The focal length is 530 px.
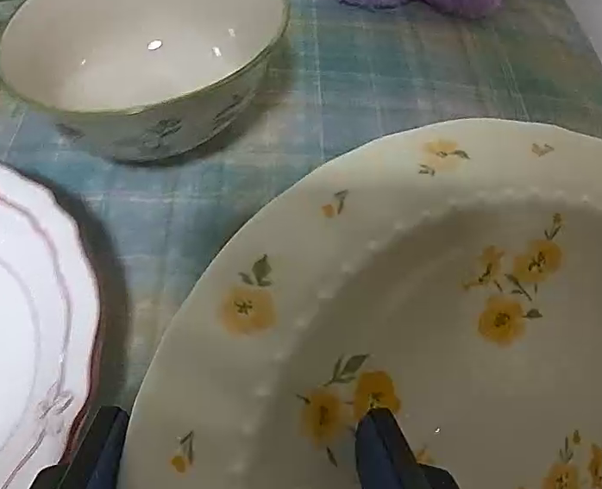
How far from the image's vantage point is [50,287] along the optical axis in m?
0.184

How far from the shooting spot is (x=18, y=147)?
0.808 feet

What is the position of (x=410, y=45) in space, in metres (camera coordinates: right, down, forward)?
(0.068, -0.121, 0.303)

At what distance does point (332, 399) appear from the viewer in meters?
0.119

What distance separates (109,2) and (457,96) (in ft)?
0.627

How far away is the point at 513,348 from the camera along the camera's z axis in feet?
0.450

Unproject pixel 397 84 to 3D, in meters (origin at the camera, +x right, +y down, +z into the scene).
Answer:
(0.054, -0.088, 0.283)

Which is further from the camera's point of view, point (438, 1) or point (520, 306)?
point (438, 1)

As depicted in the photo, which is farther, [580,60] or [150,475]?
[580,60]

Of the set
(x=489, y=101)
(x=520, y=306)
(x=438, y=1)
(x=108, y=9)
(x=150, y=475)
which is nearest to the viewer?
(x=150, y=475)

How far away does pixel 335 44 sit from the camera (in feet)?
0.977

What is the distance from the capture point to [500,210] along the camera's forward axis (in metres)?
0.131

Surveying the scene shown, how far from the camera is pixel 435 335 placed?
13.3 cm

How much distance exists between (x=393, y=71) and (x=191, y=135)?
0.460 ft

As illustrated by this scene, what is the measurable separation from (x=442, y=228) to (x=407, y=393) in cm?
4.2

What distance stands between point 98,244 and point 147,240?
0.022 meters

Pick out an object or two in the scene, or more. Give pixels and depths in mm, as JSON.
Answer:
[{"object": "checked tablecloth", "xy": [376, 84], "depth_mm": 282}, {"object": "large bowl", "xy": [143, 50], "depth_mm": 241}]

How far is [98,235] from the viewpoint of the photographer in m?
0.222
